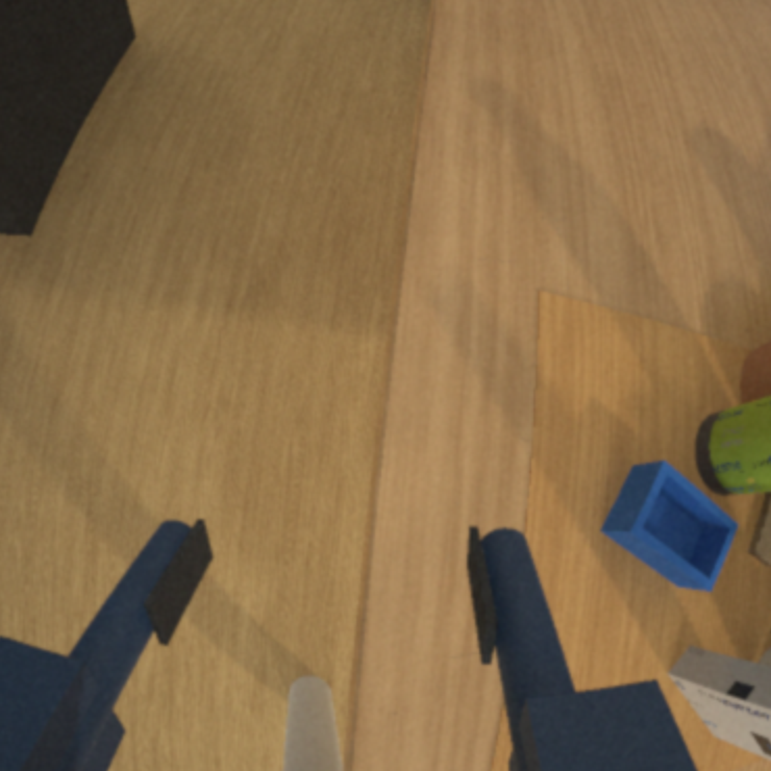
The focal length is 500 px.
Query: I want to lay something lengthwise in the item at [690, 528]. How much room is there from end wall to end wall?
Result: 62 mm.
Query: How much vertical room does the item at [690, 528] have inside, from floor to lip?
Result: 25 mm.
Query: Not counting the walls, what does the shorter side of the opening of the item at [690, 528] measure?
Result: 34 mm.
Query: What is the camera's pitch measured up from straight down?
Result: 16 degrees.
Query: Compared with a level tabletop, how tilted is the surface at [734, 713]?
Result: 90 degrees.
